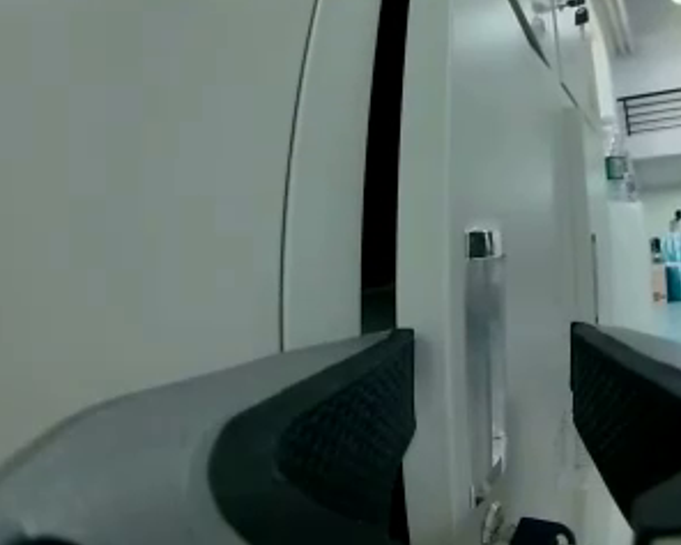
Q1. What's the additional depth of point x=369, y=72 compared with point x=224, y=134?
1) 1.1 in 2) 2.0 in 3) 3.7 in
A1. 1

Q2. Which is closest to the camera between point x=431, y=403 and point x=679, y=175?
1) point x=679, y=175 2) point x=431, y=403
A2. 2

Q3. How far does point x=447, y=118 lie from the point of view of this shot?
1) 6.4 in 2) 4.4 in
A3. 2

